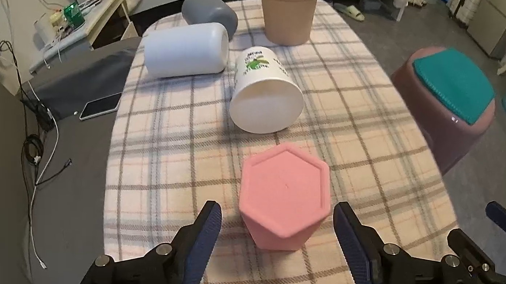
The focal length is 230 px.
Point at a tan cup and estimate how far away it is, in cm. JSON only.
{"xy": [289, 11], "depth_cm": 26.8}
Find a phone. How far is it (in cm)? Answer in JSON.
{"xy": [101, 106], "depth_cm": 50.9}
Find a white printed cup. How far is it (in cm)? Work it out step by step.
Position in the image: (265, 92)
Edges: (234, 86), (303, 97)
Apparent size = sqrt((303 - 234)^2 + (97 - 86)^2) = 70 px
Real size ≈ 6.6 cm
Distance = focal length * real size / apparent size = 230 * 6.6 / 70 = 21.7 cm
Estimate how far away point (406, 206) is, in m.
0.204
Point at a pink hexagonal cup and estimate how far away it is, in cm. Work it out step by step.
Position in the image: (284, 198)
Edges: (239, 197), (330, 197)
Apparent size = 330 - 239 = 91 px
Real size ≈ 4.8 cm
Distance = focal length * real size / apparent size = 230 * 4.8 / 91 = 12.1 cm
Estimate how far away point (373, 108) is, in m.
0.264
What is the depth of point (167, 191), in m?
0.209
